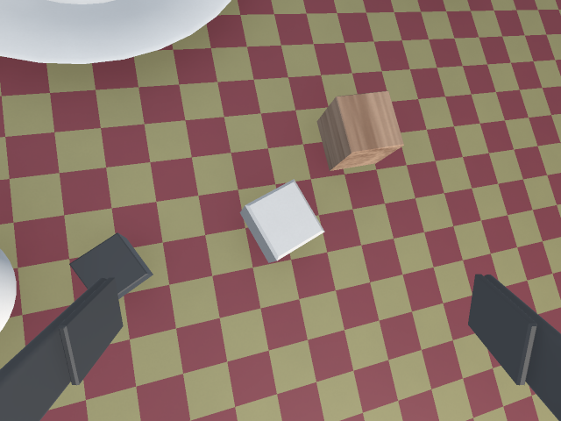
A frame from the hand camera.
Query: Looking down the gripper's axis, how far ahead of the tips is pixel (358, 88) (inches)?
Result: 5.5in
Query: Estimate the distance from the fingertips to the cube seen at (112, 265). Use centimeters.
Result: 8.5cm
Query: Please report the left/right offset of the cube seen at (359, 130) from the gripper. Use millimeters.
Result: right 34mm
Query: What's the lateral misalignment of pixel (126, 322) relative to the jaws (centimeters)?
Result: left 7.6cm
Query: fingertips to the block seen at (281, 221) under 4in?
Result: yes
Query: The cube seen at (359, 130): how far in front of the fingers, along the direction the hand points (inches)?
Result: 3.5in
